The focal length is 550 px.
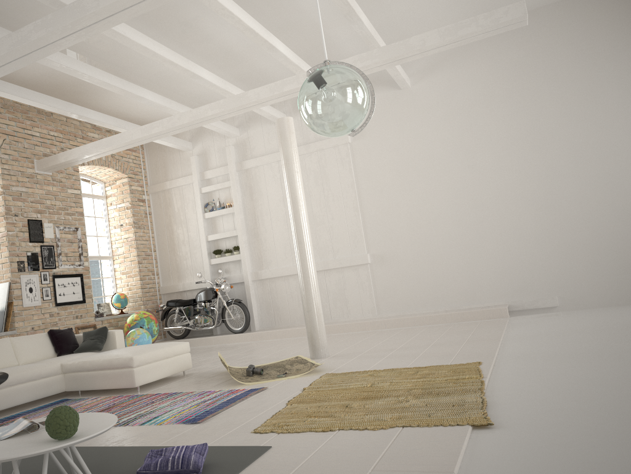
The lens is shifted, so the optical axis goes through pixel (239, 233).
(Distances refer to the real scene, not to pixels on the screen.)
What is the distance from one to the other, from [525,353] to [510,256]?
3.98 metres

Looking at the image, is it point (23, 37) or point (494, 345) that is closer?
point (23, 37)

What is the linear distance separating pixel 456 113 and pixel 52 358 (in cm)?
743

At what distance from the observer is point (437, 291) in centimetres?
937

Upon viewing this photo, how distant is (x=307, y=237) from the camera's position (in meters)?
6.97

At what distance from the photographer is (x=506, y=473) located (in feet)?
8.00

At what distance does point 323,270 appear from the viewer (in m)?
10.2

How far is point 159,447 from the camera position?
3593 millimetres

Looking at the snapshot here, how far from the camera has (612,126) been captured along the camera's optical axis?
827 cm

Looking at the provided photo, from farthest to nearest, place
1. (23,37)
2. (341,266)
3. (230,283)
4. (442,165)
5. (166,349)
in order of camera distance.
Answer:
(230,283)
(341,266)
(442,165)
(166,349)
(23,37)

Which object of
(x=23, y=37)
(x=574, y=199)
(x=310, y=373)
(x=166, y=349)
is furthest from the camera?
(x=574, y=199)

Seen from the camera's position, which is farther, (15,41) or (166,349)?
(166,349)

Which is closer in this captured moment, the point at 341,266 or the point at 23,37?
the point at 23,37

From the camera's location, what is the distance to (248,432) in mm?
3706

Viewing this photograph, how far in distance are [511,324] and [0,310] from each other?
24.8 ft

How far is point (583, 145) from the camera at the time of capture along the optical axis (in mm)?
8435

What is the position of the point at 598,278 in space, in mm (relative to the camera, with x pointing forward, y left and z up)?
(8288, -5414, -670)

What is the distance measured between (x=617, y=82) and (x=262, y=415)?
25.5 feet

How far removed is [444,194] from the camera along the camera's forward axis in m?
9.36

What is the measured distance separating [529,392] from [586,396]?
0.37 metres

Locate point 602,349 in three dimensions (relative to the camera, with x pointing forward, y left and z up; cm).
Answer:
(499, -330, -105)

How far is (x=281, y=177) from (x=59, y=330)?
522 centimetres

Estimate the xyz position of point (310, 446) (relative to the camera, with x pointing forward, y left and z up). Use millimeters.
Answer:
(3185, -409, -1229)
